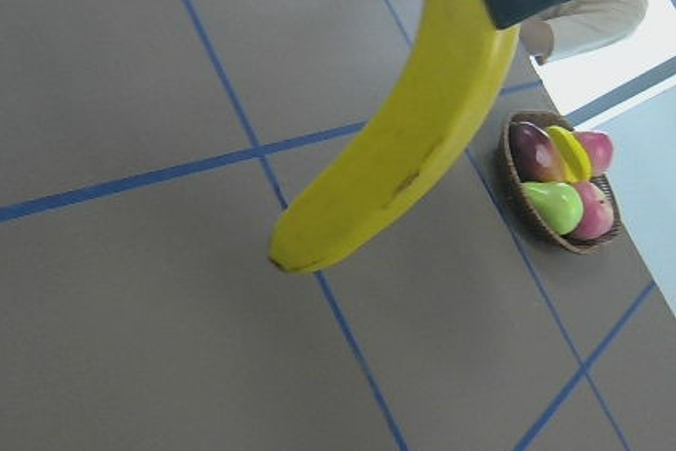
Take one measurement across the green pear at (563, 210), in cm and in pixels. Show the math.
True span ≈ 7.1 cm
Opposite edges: (544, 183), (575, 226)
Span in the image = √((575 - 544)² + (226 - 183)²) = 53 px
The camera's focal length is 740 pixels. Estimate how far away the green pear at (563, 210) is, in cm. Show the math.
Distance = focal length · true span / span in the image = 740 · 7.1 / 53 = 99.1 cm
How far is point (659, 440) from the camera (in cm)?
103.4
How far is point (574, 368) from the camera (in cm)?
96.2
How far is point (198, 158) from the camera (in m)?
0.669
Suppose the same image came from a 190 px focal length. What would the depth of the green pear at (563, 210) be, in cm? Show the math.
Distance = focal length · true span / span in the image = 190 · 7.1 / 53 = 25.5 cm
